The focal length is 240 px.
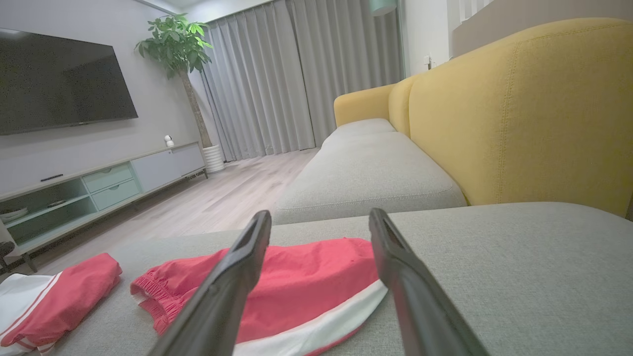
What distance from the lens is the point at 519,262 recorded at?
28.6cm

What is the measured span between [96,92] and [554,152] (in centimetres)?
320.8

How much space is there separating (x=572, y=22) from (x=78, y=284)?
3.277ft

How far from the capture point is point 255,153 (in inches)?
164.64

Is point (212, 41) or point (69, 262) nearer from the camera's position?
point (69, 262)

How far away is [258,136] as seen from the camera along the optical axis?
405.9 cm

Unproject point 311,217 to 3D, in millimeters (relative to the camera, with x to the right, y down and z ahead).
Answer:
(-14, 58, 706)

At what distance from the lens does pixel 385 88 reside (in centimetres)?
268.7

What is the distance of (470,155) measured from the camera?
629 millimetres

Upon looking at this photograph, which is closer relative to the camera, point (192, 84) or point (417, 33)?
point (417, 33)

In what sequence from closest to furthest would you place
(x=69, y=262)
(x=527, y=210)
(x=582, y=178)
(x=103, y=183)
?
(x=527, y=210) < (x=582, y=178) < (x=69, y=262) < (x=103, y=183)

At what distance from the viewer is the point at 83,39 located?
2.17m

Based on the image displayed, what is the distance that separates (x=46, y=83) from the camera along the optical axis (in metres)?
1.81

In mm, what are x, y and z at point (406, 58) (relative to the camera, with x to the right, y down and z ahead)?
(1128, -1754, 3035)

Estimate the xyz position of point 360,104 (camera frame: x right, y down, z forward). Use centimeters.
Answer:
(49.6, -106.8, 277.1)

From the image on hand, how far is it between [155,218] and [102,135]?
111.3 cm

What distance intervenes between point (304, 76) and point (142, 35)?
2.07m

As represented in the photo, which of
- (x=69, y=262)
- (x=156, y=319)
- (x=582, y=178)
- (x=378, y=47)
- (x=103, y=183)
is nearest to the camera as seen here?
(x=156, y=319)

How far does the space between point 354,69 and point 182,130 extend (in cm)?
256.3

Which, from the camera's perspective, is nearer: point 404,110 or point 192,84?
point 404,110

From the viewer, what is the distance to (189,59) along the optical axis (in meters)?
3.07

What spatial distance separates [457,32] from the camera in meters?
1.43

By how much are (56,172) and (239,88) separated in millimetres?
2616
